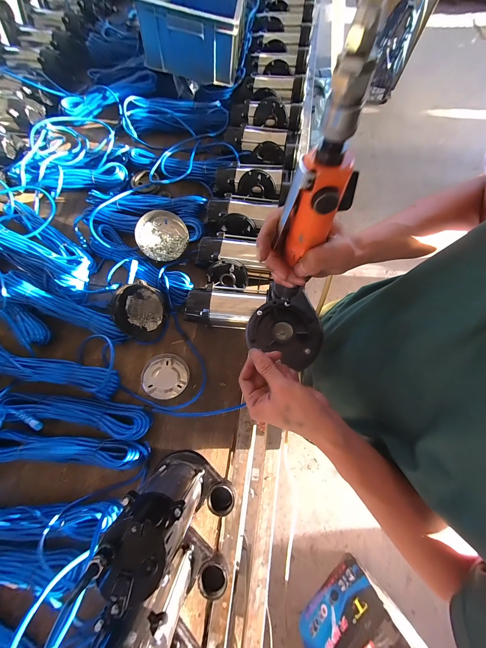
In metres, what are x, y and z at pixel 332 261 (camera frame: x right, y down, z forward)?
(0.084, -0.059, 0.214)

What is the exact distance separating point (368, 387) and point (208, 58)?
105.1 cm

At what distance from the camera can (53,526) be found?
0.457 m

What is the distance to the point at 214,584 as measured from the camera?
1.457 feet

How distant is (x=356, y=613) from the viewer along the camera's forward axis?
89.0 cm

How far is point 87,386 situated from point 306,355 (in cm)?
50.2

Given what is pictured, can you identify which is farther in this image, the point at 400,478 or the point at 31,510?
the point at 31,510

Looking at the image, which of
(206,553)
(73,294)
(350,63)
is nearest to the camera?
(350,63)

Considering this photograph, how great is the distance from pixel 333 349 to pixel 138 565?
0.376m

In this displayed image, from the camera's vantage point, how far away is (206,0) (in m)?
0.883

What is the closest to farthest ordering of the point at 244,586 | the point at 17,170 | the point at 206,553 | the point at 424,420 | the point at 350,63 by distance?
1. the point at 350,63
2. the point at 424,420
3. the point at 206,553
4. the point at 17,170
5. the point at 244,586

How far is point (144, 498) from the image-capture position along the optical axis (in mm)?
326

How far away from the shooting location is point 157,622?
293 mm

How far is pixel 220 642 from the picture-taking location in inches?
17.51

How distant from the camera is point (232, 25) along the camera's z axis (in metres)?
0.652

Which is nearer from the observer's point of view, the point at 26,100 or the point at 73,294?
the point at 73,294

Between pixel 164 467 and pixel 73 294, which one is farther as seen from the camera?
pixel 73 294

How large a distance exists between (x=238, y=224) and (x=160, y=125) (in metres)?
0.543

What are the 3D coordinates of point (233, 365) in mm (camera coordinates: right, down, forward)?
(-24, 108, 596)

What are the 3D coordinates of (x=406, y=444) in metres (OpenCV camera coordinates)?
(0.183, 0.135, 0.255)

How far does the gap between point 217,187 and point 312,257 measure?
590mm

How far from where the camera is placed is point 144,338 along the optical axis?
58.0 centimetres

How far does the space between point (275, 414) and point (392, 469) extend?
0.515 ft
